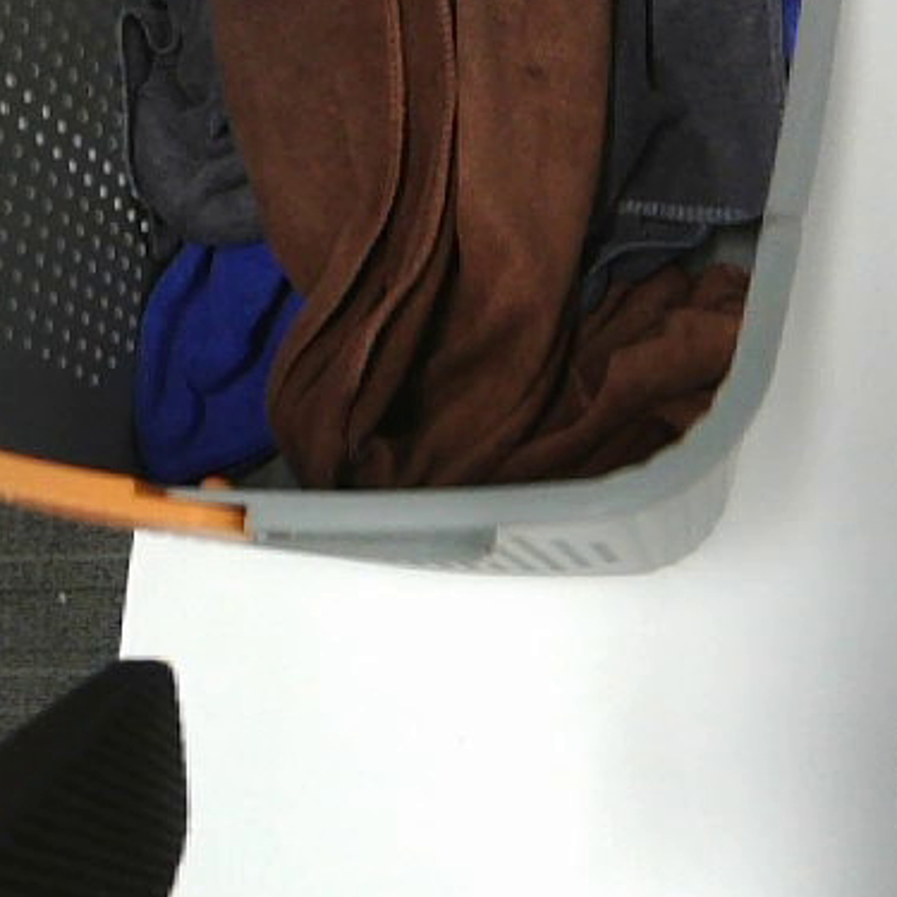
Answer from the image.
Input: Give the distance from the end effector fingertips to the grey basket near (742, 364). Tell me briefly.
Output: The grey basket near (742, 364) sits 16.2 centimetres from the gripper's fingertips.
